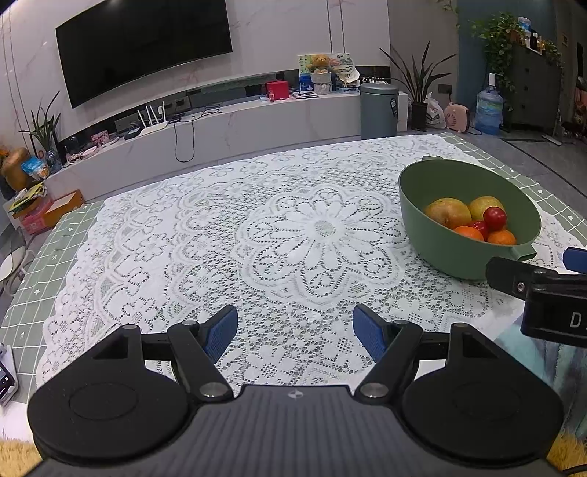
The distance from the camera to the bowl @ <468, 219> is 30 cm.
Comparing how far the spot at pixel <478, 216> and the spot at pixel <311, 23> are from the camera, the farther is the spot at pixel <311, 23>.
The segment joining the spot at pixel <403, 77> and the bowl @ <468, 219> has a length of 205 cm.
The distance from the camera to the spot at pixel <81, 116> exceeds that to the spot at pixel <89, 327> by 114 cm.
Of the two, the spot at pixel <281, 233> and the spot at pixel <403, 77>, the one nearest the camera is the spot at pixel <281, 233>.
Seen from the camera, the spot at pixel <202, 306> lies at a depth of 30 cm.
